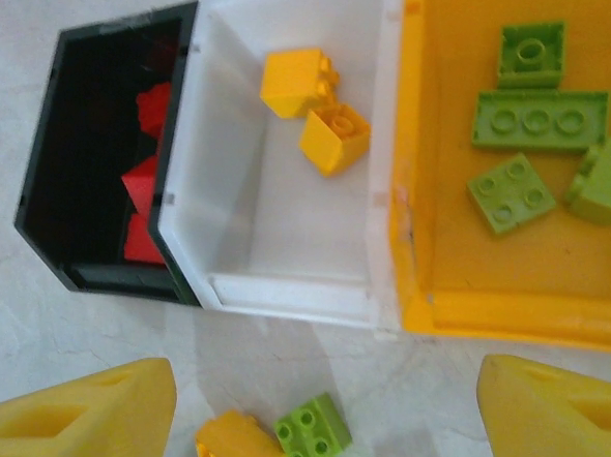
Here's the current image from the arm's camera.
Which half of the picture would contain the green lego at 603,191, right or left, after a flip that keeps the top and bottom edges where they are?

Left.

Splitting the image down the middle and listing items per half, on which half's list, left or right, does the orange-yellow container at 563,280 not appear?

Left.

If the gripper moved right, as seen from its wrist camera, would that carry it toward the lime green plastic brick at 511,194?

Yes.

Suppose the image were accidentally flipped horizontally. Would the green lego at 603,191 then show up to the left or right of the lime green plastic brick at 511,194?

Left.

